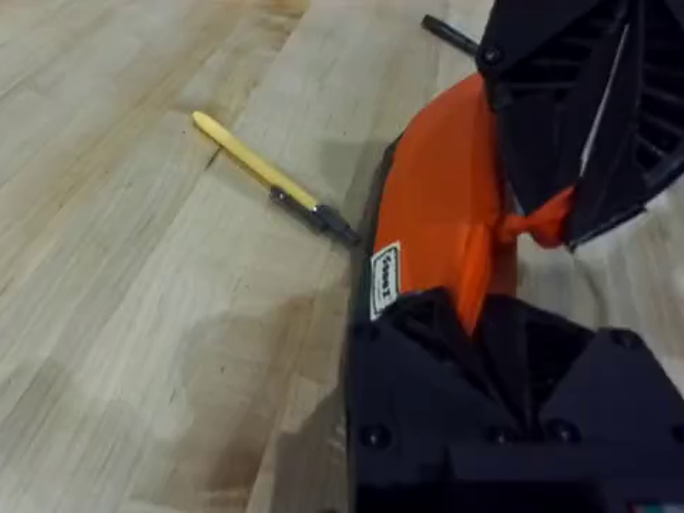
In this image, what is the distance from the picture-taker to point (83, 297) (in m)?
0.253

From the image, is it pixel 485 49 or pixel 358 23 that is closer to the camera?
pixel 485 49

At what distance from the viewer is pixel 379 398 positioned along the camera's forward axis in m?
0.138

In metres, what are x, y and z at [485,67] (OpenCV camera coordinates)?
(0.050, -0.066, 0.182)

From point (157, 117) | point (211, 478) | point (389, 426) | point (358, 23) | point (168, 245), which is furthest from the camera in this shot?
point (358, 23)

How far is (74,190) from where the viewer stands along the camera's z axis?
0.294 m

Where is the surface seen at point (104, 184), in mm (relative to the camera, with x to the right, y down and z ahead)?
(-139, -42, 303)

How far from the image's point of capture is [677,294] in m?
0.367

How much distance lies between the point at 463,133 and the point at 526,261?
152 millimetres

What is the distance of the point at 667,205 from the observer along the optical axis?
0.437 meters

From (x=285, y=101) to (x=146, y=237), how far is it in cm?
16.8

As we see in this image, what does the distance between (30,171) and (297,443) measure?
0.706ft

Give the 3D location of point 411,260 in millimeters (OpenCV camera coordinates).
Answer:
(29, 2, 216)

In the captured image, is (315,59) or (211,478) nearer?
(211,478)

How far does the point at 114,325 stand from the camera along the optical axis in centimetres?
24.8

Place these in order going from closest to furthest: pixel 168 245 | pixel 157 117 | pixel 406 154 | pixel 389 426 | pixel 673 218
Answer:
1. pixel 389 426
2. pixel 406 154
3. pixel 168 245
4. pixel 157 117
5. pixel 673 218

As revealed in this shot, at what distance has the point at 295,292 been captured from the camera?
287 millimetres

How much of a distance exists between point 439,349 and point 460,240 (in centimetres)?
5.6

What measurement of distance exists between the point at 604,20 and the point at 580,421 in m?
0.128

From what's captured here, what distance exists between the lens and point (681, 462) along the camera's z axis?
103 mm

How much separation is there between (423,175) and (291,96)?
207mm

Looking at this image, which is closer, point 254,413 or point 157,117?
point 254,413

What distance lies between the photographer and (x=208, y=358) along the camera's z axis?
249mm
